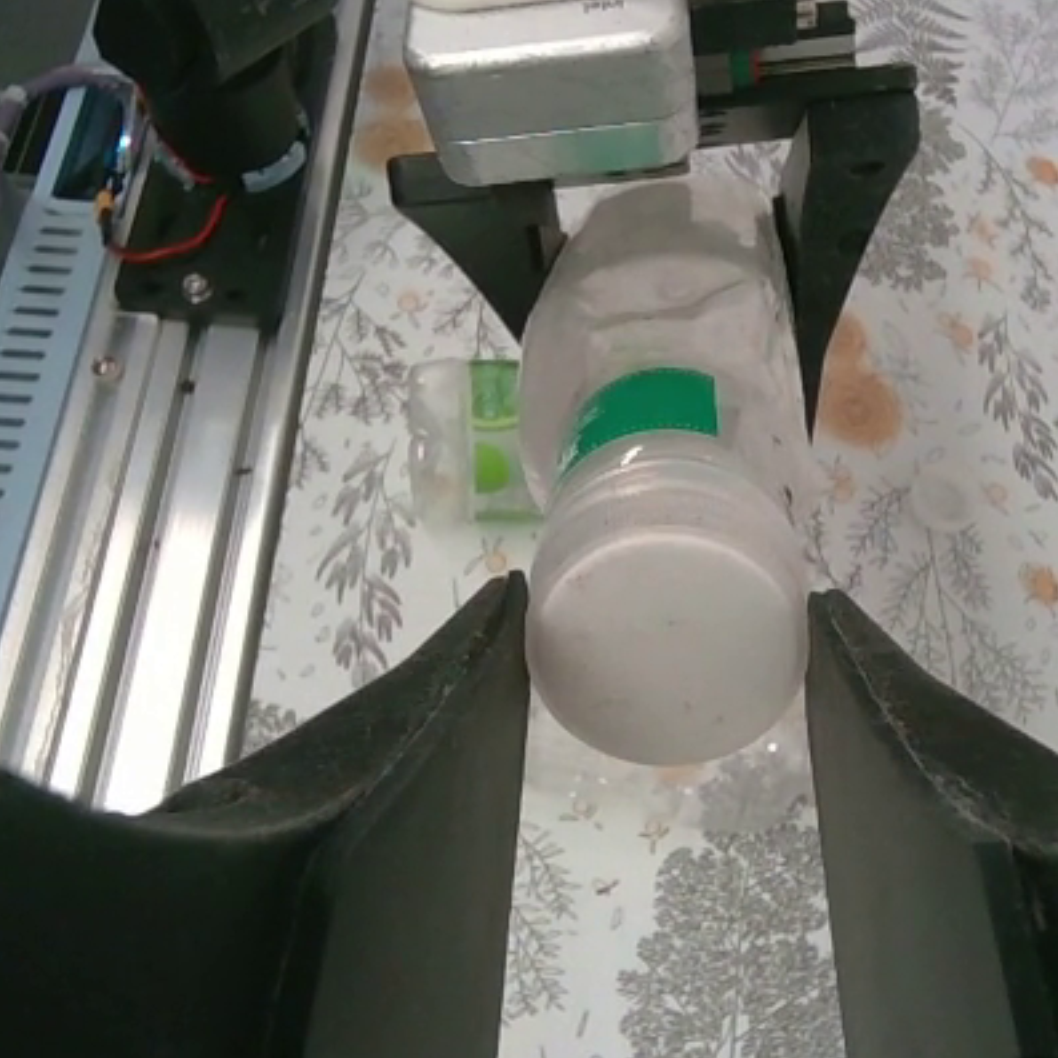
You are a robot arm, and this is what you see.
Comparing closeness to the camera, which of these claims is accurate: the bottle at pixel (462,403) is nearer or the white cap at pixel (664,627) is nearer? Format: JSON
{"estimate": "the white cap is nearer"}
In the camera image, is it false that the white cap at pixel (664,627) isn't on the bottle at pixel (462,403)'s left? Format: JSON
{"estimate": "no"}
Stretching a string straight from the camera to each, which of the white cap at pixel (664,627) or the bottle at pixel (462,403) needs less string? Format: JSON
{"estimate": "the white cap"}
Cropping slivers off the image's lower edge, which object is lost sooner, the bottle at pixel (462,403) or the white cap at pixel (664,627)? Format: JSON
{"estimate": "the white cap"}
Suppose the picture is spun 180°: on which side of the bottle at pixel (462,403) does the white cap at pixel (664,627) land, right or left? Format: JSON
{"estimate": "left"}
